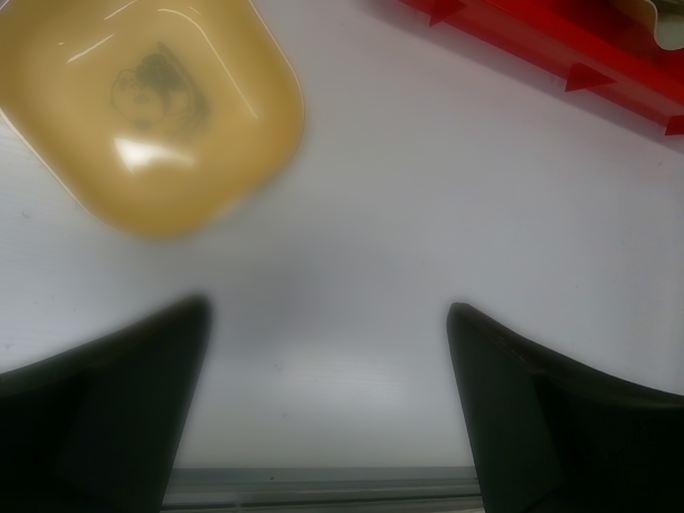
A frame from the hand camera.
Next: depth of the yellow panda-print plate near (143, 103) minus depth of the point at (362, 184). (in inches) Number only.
-2.6
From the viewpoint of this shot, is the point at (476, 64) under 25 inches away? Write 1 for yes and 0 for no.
1
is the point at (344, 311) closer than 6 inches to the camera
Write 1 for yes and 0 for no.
0
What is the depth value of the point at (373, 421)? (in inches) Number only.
14.5
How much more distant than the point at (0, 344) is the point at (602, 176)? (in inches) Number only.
6.4
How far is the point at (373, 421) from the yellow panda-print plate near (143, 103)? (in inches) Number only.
11.6
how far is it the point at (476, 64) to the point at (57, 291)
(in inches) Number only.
13.4
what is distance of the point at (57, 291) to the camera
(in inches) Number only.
10.4
